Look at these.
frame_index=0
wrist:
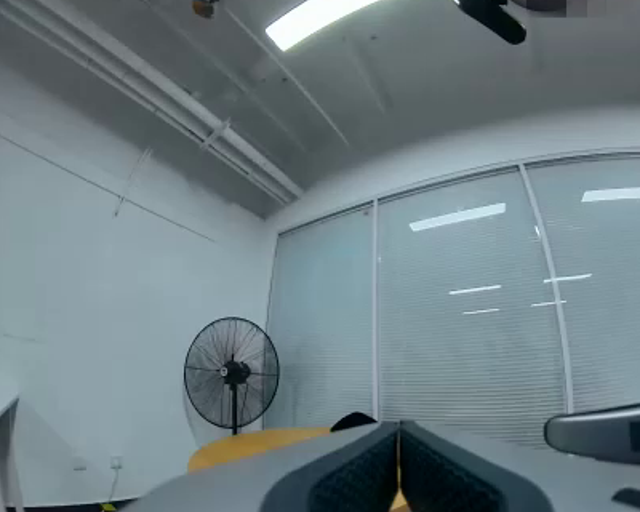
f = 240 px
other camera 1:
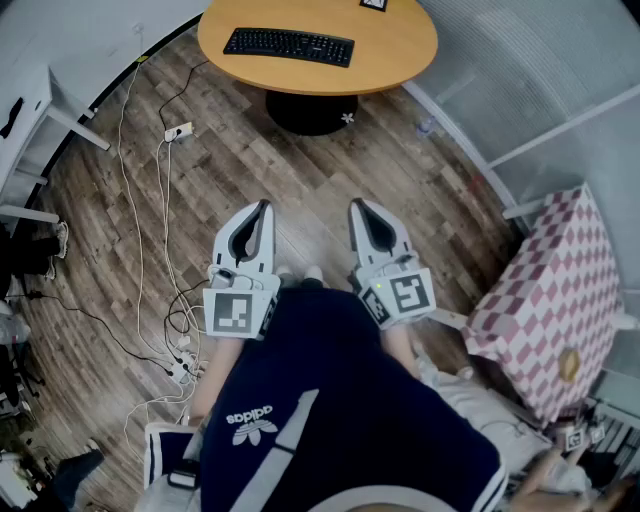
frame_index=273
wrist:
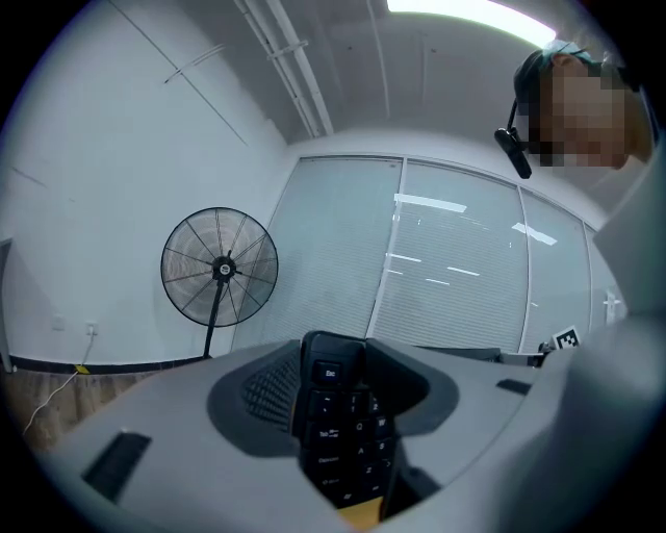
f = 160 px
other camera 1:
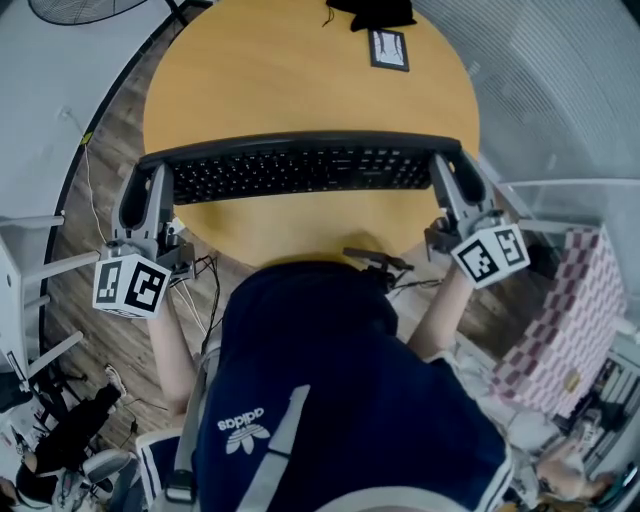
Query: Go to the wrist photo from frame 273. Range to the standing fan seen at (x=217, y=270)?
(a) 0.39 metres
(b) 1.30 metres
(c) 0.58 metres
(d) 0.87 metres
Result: d
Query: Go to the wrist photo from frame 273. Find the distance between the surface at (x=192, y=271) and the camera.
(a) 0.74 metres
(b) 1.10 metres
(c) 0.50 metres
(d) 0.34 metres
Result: a
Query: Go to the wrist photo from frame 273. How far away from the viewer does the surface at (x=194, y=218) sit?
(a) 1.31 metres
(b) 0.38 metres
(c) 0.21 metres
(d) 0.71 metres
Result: d
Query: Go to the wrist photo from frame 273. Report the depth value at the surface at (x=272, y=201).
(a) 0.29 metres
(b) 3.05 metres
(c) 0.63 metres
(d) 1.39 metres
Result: d
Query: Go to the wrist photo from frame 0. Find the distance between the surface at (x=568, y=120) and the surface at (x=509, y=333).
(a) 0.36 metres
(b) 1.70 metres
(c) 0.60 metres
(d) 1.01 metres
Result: b
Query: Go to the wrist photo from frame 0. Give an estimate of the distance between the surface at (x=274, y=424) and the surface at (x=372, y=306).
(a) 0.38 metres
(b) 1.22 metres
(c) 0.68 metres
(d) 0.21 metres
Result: b
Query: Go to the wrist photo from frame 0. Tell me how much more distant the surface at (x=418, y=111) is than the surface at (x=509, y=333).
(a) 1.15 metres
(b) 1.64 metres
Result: a
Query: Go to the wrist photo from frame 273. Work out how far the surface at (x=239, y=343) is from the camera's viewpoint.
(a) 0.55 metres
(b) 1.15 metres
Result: b
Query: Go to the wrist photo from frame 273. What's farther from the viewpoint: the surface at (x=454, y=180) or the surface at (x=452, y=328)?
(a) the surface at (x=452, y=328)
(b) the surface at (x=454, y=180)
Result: b
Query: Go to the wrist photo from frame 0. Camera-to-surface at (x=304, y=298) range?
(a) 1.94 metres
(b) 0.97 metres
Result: a
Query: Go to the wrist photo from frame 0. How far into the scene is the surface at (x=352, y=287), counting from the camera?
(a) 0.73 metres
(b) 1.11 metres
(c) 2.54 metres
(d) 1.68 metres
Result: d
